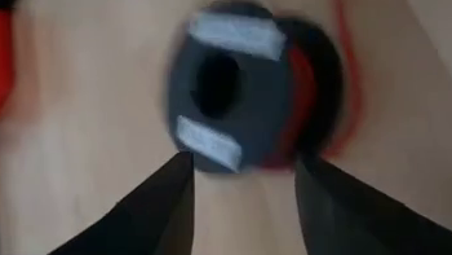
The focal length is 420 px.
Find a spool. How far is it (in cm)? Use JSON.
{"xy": [255, 80], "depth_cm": 15.4}
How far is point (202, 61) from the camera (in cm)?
17.4
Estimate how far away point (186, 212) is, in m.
0.086
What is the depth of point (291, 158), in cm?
16.0
